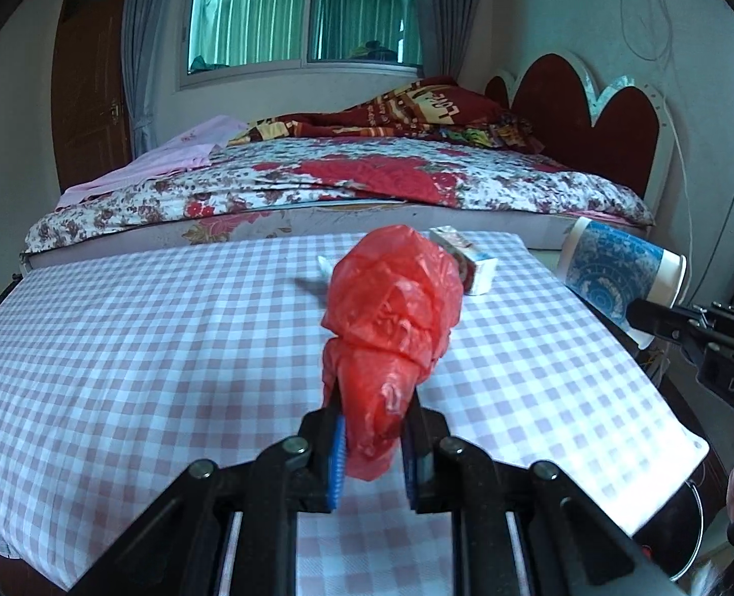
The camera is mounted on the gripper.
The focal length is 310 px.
distance from camera to the red headboard seen at (585,124)? Use a full sentence.
Answer:
In this image, the depth of the red headboard seen at (585,124) is roughly 91.2 centimeters.
how much further back is the checked tablecloth seen at (128,347) compared to the spot at (208,489)
Use a full sentence.
Answer:
The range offset of the checked tablecloth seen at (128,347) beyond the spot at (208,489) is 22.5 centimeters.
Range to the spot at (526,312)? Use a full sentence.
Answer:
The estimated depth of the spot at (526,312) from the camera is 35.6 centimeters.
